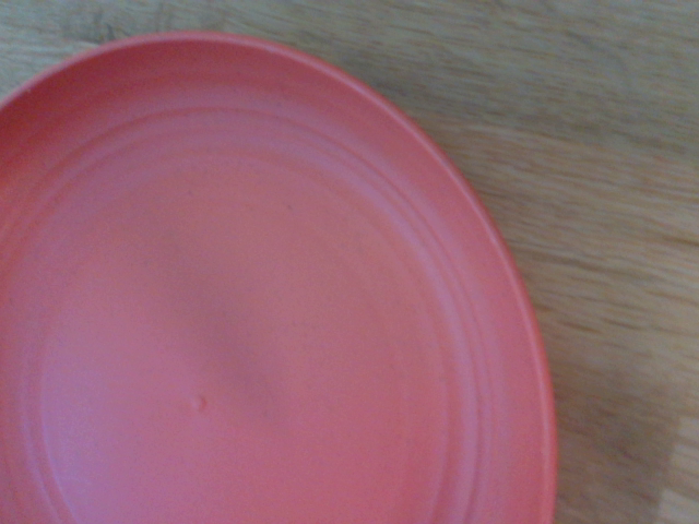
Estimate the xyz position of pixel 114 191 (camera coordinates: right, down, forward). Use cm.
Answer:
(-7.2, -1.9, 20.2)

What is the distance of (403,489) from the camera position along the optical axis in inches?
6.98

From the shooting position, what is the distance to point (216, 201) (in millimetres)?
195

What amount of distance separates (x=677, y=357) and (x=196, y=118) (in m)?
0.14

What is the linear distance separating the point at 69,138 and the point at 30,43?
0.05m

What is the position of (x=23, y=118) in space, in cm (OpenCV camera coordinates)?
(-9.2, -3.9, 18.8)

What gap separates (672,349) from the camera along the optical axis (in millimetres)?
165

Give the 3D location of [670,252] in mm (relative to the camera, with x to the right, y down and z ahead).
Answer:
(79, -1, 165)

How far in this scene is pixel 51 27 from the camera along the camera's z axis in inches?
8.49

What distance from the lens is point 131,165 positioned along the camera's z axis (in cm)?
19.9

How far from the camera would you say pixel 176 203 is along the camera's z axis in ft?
0.65

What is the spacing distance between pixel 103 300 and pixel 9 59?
88 mm

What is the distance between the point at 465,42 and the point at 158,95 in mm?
87

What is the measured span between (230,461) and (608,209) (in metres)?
0.12

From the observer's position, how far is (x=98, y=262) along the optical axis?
0.20 meters

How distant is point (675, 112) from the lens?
0.17 meters

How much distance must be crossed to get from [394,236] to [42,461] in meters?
0.13

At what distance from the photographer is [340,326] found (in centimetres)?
18.4
